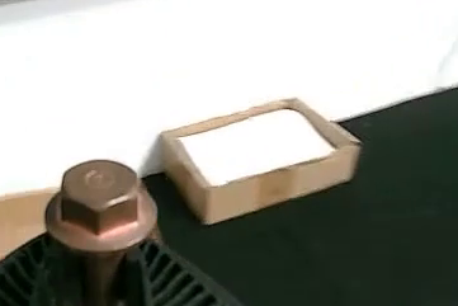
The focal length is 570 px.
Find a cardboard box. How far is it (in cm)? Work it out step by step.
Position in the image: (255, 192)
Endpoints: (174, 181), (348, 133)
Size in pixels = √((348 - 174)² + (181 - 133)²) = 180 px
True size ≈ 18.9 cm
Distance = focal length × true size / size in pixels = 570 × 18.9 / 180 = 59.9 cm
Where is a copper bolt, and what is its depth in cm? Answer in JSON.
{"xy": [100, 215], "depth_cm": 10.9}
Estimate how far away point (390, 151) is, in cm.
64.6
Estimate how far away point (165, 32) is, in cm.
55.7
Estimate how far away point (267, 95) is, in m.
0.664
